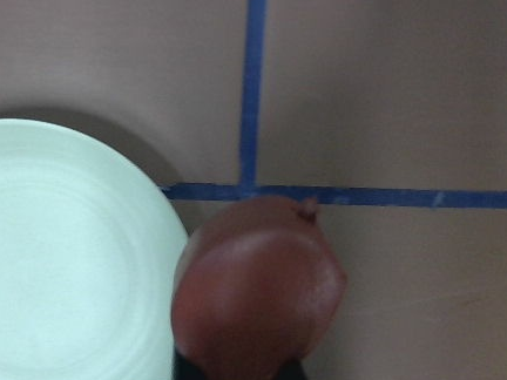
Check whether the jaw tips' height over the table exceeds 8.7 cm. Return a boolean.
True.

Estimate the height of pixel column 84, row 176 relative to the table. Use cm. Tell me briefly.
Relative to the table, the height of pixel column 84, row 176 is 1.6 cm.

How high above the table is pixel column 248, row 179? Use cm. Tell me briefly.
Pixel column 248, row 179 is 0.0 cm above the table.

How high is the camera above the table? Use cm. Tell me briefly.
The lens's height over the table is 30.8 cm.

